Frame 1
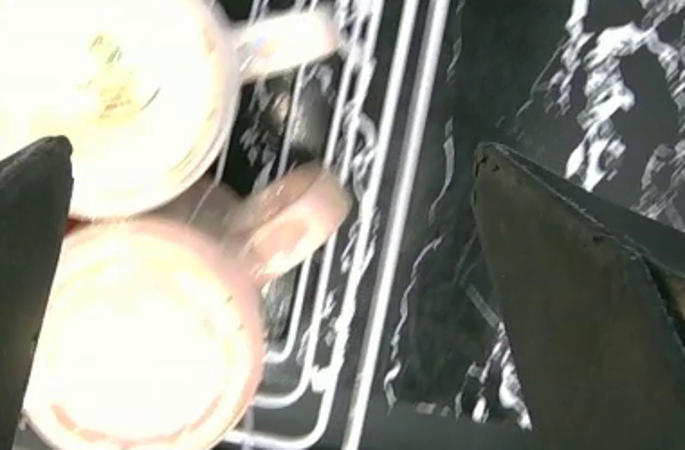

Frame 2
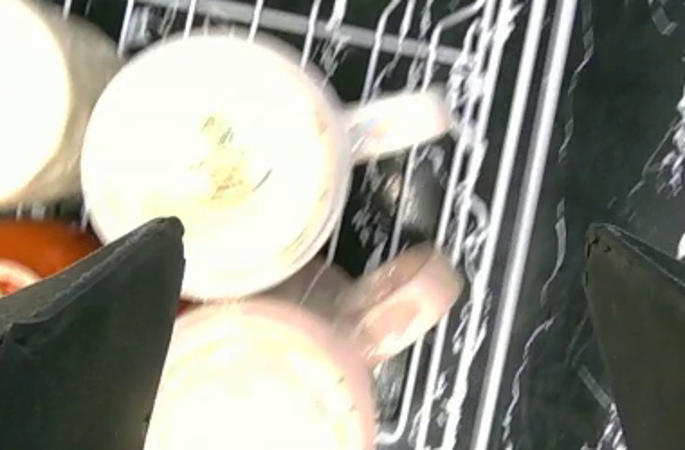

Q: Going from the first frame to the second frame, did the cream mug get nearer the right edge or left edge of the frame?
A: Right edge.
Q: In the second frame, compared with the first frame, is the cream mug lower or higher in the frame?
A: Lower.
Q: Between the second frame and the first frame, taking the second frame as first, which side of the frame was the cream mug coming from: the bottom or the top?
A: The bottom.
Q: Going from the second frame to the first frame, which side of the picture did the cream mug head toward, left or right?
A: Left.
